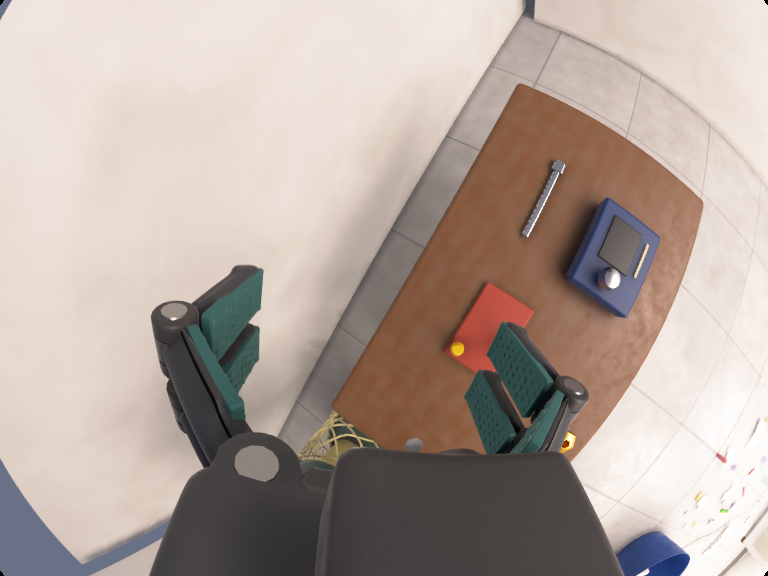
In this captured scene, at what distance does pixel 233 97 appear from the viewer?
0.43 meters

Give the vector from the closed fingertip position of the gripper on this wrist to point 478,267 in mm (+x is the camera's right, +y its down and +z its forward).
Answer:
(205, -70, 455)

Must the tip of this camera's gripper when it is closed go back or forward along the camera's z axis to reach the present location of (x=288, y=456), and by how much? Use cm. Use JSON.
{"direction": "back", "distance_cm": 9.0}

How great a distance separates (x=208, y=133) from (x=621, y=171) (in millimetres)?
897

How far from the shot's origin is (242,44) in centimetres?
35.8

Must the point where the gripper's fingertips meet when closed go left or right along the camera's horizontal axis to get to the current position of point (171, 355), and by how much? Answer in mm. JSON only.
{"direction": "left", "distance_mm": 55}

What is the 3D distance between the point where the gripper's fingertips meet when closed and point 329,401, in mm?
1628

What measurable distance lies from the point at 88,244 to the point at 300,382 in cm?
141.1

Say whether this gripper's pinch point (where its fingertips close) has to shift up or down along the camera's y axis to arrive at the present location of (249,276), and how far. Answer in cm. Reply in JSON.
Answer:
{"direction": "up", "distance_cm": 3.1}

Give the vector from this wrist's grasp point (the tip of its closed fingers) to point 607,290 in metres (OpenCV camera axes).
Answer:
(0.428, -0.021, 0.297)

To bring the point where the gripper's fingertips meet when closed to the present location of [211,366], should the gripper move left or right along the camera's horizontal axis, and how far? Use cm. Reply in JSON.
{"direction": "left", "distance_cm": 3.8}

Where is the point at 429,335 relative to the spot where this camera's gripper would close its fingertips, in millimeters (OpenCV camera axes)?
(104, 79, 489)

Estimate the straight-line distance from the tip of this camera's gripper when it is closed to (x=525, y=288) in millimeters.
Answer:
517

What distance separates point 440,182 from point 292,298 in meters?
0.93

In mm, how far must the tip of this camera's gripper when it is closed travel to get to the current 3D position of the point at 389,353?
534

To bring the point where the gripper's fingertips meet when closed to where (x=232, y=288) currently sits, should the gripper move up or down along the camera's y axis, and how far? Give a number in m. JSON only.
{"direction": "up", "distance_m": 0.026}

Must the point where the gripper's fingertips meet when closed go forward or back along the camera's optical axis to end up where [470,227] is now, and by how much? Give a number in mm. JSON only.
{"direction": "forward", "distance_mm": 460}

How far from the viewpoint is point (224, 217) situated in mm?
592

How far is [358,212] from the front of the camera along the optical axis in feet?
3.65

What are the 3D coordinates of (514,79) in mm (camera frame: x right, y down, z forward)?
(753, -1204, 1232)
